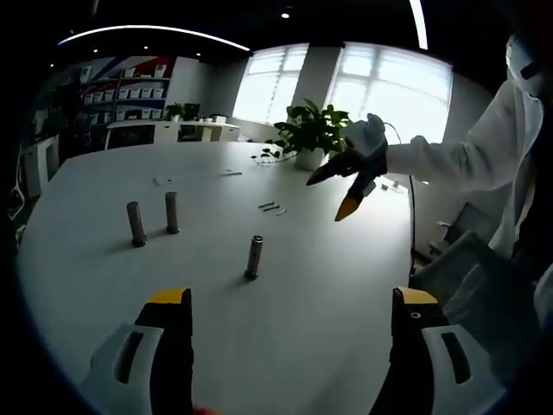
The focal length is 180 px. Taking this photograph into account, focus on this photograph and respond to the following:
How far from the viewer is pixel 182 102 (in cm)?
401.3

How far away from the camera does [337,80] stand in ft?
7.543

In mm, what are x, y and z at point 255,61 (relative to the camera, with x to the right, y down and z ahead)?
(-804, -3633, 3293)

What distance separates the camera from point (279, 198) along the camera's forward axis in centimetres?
49.3

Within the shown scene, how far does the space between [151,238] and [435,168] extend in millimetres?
498

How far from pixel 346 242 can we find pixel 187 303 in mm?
345

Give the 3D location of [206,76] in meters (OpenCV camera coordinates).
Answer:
(-2.549, -4.176, 4.094)

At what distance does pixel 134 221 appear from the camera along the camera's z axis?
0.187 metres

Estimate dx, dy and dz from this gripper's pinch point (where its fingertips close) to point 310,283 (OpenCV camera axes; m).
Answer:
(0.028, 0.045, 0.133)

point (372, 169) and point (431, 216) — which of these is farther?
point (431, 216)

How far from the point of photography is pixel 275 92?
10.253 feet

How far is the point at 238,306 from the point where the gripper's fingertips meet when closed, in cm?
10.5

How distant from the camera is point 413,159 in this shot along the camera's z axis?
0.270m

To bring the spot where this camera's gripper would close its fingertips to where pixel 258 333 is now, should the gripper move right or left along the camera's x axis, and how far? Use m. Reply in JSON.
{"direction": "left", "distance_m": 0.035}

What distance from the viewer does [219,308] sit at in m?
0.174

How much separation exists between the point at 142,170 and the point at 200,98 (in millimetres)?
5630

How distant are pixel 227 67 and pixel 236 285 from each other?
5.827 meters

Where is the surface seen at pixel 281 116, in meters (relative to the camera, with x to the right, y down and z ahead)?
(-0.136, -1.811, 3.153)

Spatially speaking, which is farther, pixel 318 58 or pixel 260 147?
pixel 318 58

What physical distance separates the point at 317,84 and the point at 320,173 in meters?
2.892

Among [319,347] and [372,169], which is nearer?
[319,347]

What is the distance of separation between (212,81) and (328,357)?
641.2 cm

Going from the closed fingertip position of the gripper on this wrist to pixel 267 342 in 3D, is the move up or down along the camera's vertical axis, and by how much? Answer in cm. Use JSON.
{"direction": "down", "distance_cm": 7.6}

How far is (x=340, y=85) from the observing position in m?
2.287

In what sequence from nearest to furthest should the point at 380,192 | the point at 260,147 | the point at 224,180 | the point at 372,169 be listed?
the point at 372,169, the point at 224,180, the point at 380,192, the point at 260,147

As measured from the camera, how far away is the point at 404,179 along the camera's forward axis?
2.035 metres

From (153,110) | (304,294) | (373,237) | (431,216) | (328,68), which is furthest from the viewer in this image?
(153,110)
